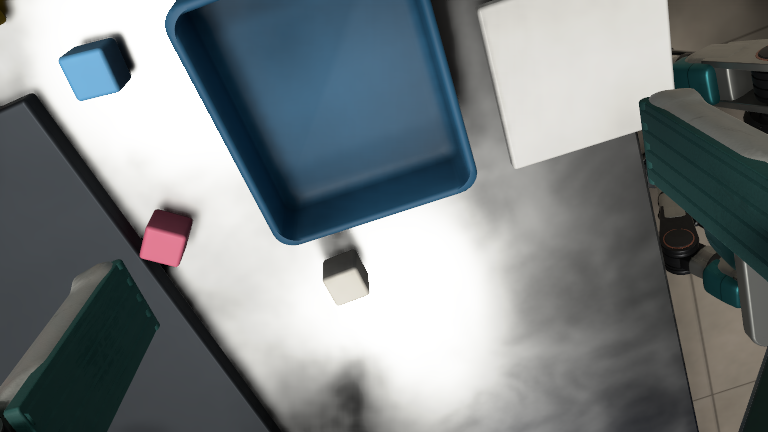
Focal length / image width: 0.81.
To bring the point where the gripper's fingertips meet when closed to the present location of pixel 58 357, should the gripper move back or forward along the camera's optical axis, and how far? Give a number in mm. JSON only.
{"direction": "back", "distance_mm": 35}

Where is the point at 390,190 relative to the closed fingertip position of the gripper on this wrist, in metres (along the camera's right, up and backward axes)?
(0.004, 0.013, -0.132)

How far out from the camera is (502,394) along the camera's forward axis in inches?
16.02

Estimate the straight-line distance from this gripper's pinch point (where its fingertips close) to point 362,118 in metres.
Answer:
0.134

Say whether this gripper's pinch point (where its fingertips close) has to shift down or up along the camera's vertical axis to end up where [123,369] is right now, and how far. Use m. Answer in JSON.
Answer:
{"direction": "down", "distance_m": 0.038}

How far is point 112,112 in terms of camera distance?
0.294m

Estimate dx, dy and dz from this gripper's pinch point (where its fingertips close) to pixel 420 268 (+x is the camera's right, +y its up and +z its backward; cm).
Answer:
(2.1, -2.9, -18.0)

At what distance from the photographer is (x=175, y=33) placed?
0.238 meters

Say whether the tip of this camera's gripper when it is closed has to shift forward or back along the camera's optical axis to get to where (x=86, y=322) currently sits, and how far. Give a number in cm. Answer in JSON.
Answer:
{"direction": "back", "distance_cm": 2.3}

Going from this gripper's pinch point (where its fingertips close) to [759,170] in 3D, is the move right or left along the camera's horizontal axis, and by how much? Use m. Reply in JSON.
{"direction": "right", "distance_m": 0.070}

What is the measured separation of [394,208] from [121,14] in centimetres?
14.8

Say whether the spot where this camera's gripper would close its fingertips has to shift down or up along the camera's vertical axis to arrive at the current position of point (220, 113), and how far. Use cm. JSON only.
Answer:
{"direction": "up", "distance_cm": 4.3}

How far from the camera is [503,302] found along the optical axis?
0.369 metres

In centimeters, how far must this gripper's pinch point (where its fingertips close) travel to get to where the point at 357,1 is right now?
13.3

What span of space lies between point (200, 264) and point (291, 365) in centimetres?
8.8

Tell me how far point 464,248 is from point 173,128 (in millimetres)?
165

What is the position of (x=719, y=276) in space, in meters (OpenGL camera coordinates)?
(0.563, -0.102, -1.044)

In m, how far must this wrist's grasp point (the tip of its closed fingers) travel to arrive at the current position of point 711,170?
0.081

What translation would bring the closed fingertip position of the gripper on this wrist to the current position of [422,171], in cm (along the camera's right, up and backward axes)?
(1.9, 2.3, -13.6)

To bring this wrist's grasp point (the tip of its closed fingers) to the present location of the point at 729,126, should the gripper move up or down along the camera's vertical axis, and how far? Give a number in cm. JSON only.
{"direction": "up", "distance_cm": 2.0}
